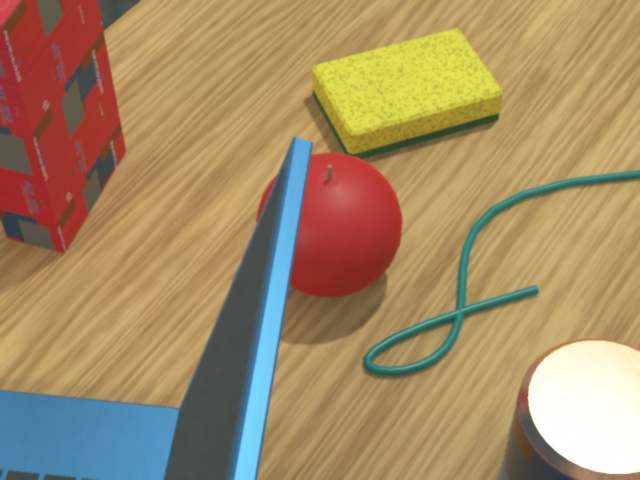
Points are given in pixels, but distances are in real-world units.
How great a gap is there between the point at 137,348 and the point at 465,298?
0.189 m

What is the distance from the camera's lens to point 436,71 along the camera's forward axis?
753 mm

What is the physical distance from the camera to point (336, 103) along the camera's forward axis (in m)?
0.735

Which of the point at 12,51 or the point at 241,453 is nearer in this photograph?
the point at 241,453

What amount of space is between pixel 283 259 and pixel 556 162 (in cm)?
37.4

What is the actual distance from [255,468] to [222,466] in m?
0.023

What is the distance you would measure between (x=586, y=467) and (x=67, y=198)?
345 millimetres

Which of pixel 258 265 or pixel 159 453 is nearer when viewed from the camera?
pixel 258 265

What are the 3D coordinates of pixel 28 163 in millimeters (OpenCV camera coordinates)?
(-160, -42, 633)

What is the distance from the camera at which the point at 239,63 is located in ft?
2.618

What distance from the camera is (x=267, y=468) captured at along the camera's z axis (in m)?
0.599

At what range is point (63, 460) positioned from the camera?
58.9 centimetres

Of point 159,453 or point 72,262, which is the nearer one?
point 159,453

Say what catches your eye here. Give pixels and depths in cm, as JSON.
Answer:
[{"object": "sponge", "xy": [405, 94], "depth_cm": 74.0}]

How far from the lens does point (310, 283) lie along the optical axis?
2.072ft

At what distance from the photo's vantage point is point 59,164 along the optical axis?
0.653 meters

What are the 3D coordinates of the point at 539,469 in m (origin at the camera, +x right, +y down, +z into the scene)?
(0.094, 0.098, 0.493)

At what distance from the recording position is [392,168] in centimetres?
73.5
